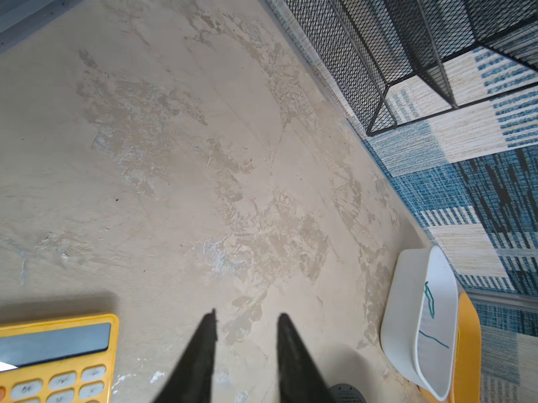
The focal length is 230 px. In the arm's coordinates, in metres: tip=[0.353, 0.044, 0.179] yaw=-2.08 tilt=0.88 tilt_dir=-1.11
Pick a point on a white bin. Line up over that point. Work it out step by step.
White bin: at (408, 344)
Spot straight below the gripper: (150, 284)
Offset right in the image ≈ 0.404 m
Offset up in the image ≈ -0.114 m
Image right, in the arm's axes = (cos(yaw), sin(yaw)) = (cos(-2.08), sin(-2.08)) = (-0.487, -0.873)
Image up, in the arm's axes = (-sin(yaw), cos(yaw)) = (0.873, -0.487)
Move = offset right × image right + offset up × image up = 0.404 × (-0.487, -0.873) + (-0.114) × (0.873, -0.487) = (-0.296, -0.297) m
Goal = tip + move = (0.353, 0.044) + (-0.296, -0.297) = (0.057, -0.253) m
Length of the move = √((-0.296)² + (-0.297)²) = 0.419 m
Lined up to begin with (within 0.02 m)? 0.419 ≥ 0.02, so no
